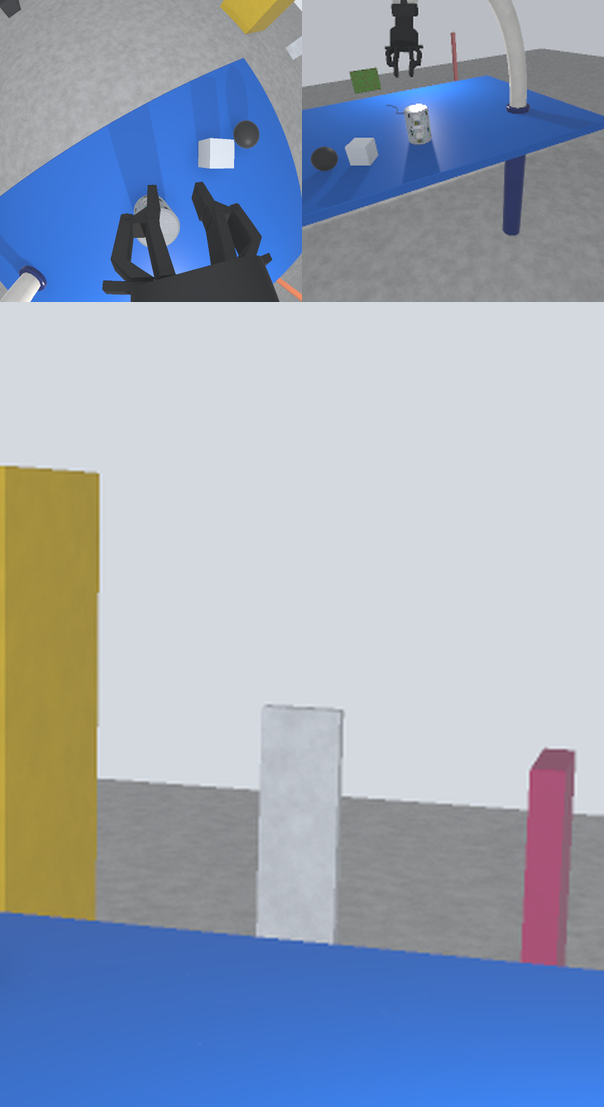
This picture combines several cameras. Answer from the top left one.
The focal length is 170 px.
How far from the camera would you say the point at [159, 74] is?
Around 105.3 centimetres

Depth estimate for the cube at [215, 153], please.
Around 31.5 centimetres

Estimate depth: the point at [9, 52].
Around 91.2 centimetres

Check whether the distance from the camera to the point at [272, 121] is below 60 centimetres. Yes or no?
Yes

how much behind the point at [266, 144] is the point at [194, 0]
Around 74.6 centimetres

